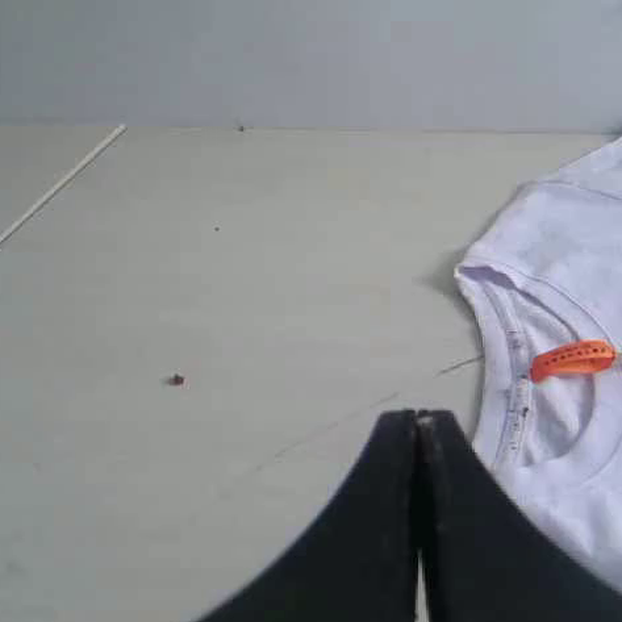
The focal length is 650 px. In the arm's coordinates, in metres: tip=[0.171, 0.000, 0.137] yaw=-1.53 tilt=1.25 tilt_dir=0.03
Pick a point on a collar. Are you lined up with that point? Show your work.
Collar: at (517, 382)
Spot straight below the gripper: below the image
Offset right in the image ~ 0.063 m
Offset up in the image ~ 0.182 m
Image right, in the arm's axes = (cos(yaw), sin(yaw)) = (cos(-1.53), sin(-1.53)) = (0.041, -0.999)
Image up, in the arm's axes = (-sin(yaw), cos(yaw)) = (0.999, 0.041)
Move = offset right * image right + offset up * image up = 0.063 * (0.041, -0.999) + 0.182 * (0.999, 0.041) = (0.184, -0.055) m
Target = tip + move = (0.171, 0.000) + (0.184, -0.055) = (0.355, -0.055) m
Distance to move = sqrt(0.184**2 + (-0.055)**2) = 0.192 m
Lined up (within 0.02 m)? 0.192 >= 0.02, so no
